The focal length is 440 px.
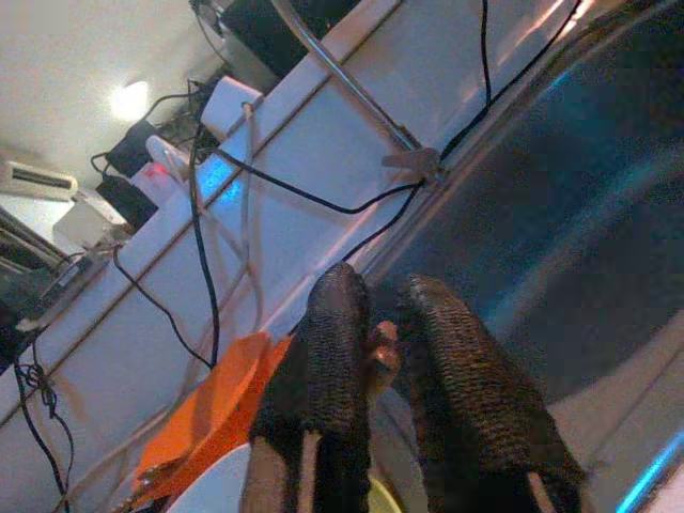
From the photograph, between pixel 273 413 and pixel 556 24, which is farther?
pixel 556 24

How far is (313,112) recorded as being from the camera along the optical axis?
541 millimetres

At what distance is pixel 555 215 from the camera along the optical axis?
20.41 inches

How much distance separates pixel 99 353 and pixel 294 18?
0.454 meters

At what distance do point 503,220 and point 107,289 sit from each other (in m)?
0.478

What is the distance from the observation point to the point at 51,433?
51.9 cm

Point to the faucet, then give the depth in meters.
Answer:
[412, 155], 0.508 meters

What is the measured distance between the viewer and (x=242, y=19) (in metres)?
0.591

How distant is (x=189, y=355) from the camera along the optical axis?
0.536 m

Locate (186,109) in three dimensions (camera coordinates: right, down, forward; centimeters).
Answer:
(-21.7, -20.9, 58.4)

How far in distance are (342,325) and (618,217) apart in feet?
1.757

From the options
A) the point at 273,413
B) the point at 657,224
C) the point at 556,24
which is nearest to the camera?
the point at 273,413

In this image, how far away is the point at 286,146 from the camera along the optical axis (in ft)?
1.779

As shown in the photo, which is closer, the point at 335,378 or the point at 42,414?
the point at 335,378

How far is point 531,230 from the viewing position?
1.700ft

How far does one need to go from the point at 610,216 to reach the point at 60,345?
2.189 feet

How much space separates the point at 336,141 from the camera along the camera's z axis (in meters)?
0.553

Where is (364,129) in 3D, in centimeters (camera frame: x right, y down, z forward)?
(2.6, -17.2, 55.7)
